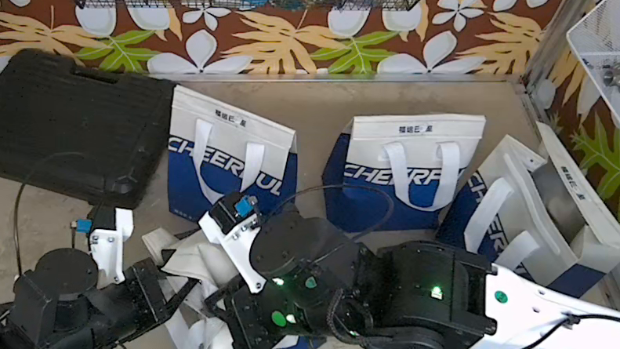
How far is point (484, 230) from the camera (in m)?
0.795
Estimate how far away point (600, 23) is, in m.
1.064
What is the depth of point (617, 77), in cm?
86.0
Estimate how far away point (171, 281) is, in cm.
67.1
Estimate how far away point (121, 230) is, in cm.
64.6
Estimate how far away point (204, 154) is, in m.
0.863
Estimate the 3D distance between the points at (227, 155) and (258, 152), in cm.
6.5
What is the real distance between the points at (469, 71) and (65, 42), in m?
0.883
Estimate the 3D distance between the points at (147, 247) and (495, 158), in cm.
50.7
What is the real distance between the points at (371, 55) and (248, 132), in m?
0.521
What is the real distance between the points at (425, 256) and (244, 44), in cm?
84.8
